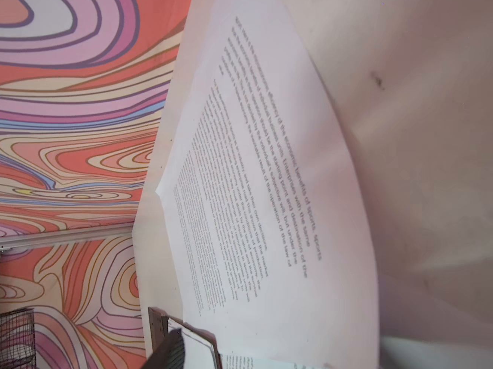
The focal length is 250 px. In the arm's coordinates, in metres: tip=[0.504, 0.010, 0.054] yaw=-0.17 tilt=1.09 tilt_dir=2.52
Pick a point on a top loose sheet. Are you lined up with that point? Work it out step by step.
Top loose sheet: at (277, 190)
Where the gripper would land if it went straight down: (325, 314)
Error right in the image ~ -0.034 m
Error up in the image ~ 0.053 m
Image right, in the arm's axes = (cos(yaw), sin(yaw)) = (cos(-0.17), sin(-0.17)) = (0.986, -0.169)
Image up, in the arm's axes = (-sin(yaw), cos(yaw)) = (0.169, 0.986)
Move = error right * image right + error up * image up = -0.034 * (0.986, -0.169) + 0.053 * (0.169, 0.986) = (-0.025, 0.058) m
Goal = tip + move = (0.504, 0.010) + (-0.025, 0.058) = (0.479, 0.068) m
Distance to move = sqrt((-0.025)**2 + 0.058**2) = 0.063 m
Lined up (within 0.02 m)? 0.063 >= 0.02, so no
